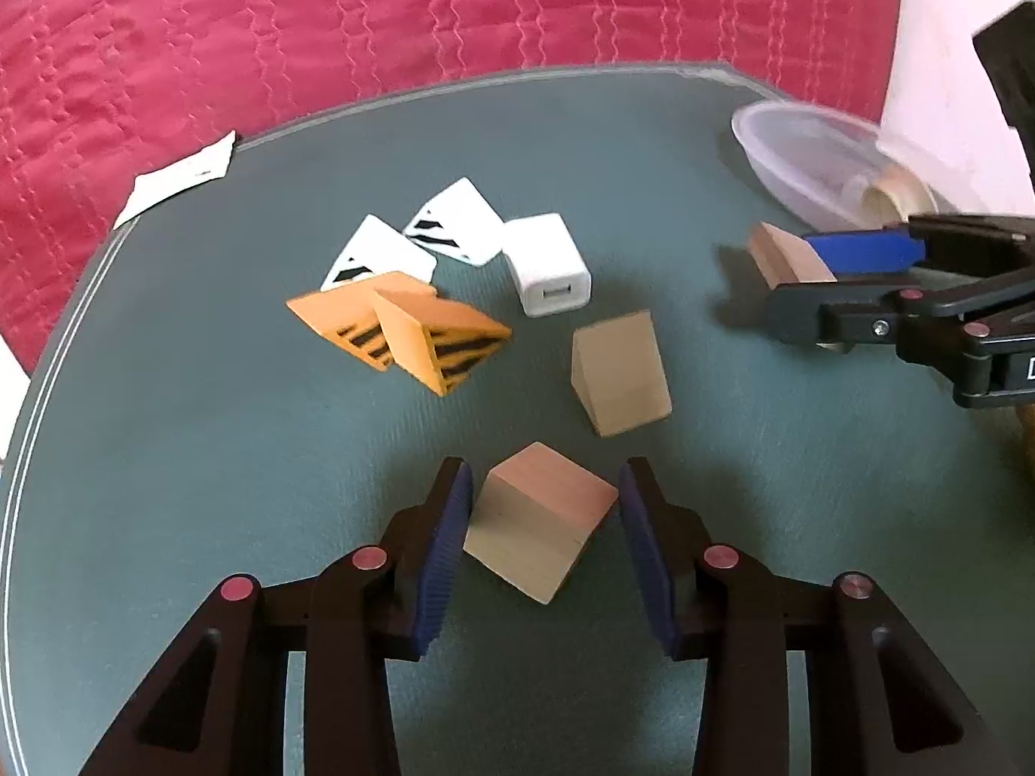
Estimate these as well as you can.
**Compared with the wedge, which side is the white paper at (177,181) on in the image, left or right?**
left

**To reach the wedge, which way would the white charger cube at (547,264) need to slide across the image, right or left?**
right

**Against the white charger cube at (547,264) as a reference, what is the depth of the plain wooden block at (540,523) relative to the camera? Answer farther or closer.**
closer

